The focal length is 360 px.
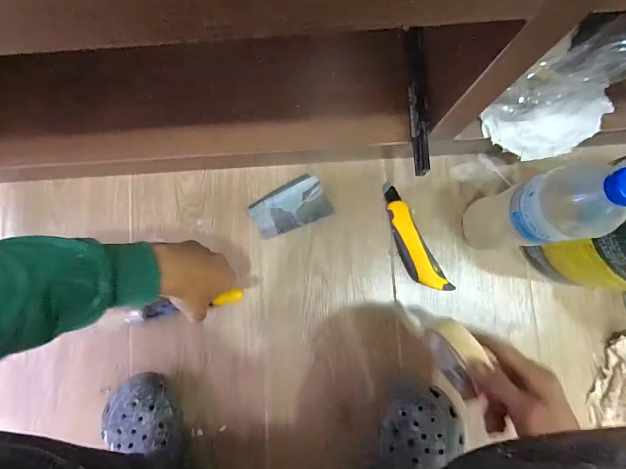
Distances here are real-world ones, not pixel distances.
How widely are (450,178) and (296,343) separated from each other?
0.352 meters

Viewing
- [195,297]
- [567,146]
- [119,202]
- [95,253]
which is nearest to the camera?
[95,253]

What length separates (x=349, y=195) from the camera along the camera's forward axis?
0.564m

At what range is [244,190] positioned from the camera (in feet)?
1.857

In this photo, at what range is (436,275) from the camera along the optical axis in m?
0.529

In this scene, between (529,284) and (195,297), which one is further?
(529,284)

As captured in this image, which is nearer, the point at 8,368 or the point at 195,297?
the point at 195,297

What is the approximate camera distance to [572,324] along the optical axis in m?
0.554

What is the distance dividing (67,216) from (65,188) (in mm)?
49

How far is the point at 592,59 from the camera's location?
438 mm

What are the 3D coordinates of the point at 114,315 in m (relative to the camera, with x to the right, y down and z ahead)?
(-0.304, 0.123, 0.539)

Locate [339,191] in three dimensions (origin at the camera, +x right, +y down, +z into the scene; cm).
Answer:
(4.1, -6.8, 56.2)

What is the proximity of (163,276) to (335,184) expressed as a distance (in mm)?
309

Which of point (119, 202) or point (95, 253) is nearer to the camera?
point (95, 253)

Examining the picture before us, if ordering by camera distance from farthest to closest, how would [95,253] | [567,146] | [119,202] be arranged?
[119,202] → [567,146] → [95,253]

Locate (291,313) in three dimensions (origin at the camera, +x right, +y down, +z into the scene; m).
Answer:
(-0.034, 0.122, 0.554)

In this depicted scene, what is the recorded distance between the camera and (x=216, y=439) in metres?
0.528

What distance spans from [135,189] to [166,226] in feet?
0.273

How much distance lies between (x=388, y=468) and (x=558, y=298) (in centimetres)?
35.1

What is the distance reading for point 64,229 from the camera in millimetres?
553

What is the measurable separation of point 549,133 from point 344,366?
1.415 ft

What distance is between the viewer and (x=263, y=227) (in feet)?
1.823

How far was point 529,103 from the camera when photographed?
1.504 ft
